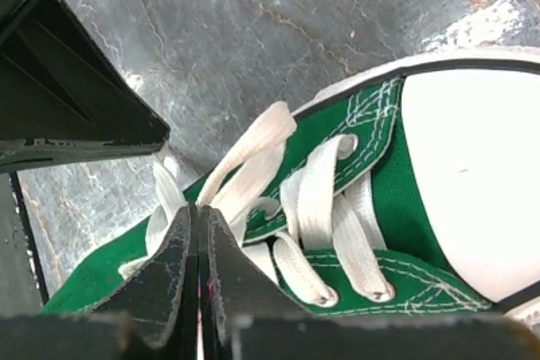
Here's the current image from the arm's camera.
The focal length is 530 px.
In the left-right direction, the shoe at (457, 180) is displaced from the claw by 7.1 centimetres to the right.
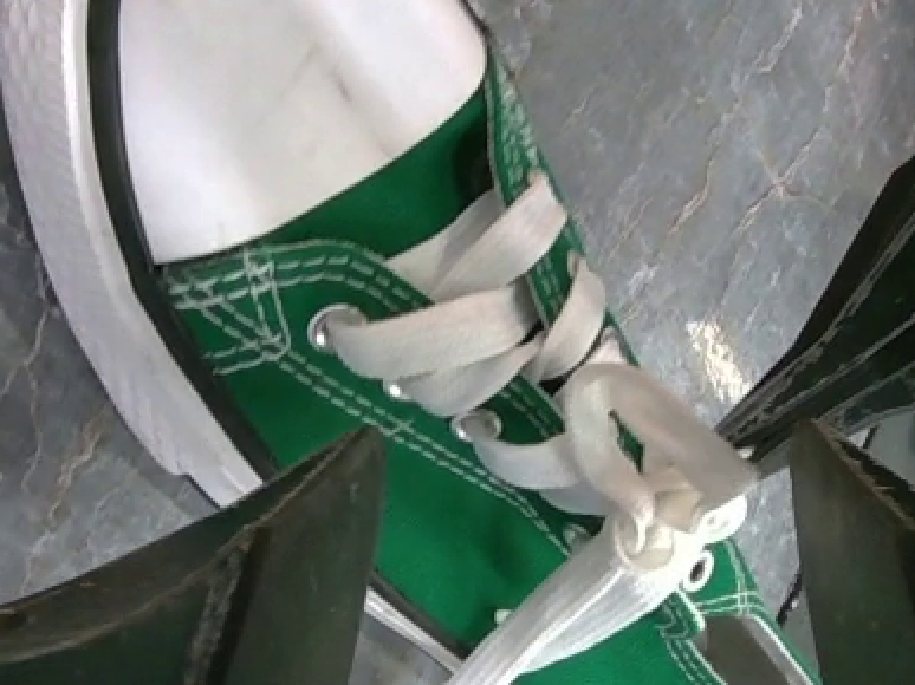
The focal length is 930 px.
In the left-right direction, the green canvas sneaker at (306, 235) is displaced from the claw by 4.3 centimetres to the left.
